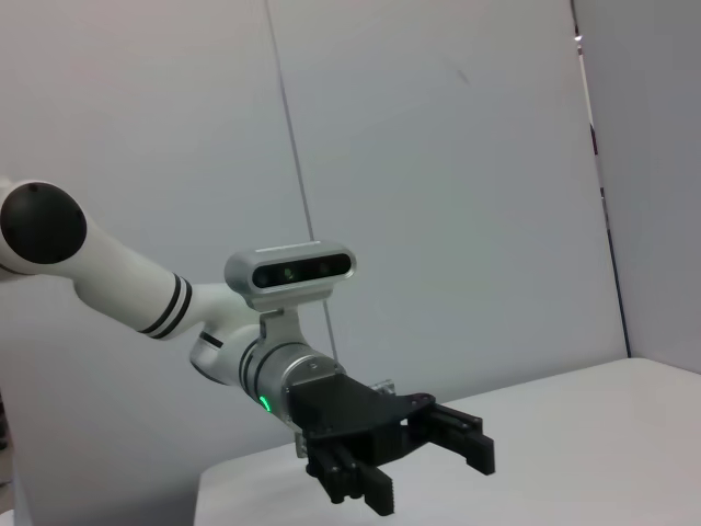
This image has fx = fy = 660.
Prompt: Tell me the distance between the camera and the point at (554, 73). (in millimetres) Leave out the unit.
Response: 909

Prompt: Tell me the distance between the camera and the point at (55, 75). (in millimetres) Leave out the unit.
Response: 784

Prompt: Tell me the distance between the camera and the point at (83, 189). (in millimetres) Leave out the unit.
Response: 793

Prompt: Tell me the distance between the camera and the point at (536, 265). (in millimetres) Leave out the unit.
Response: 907

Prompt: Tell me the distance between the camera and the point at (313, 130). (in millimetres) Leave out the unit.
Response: 842

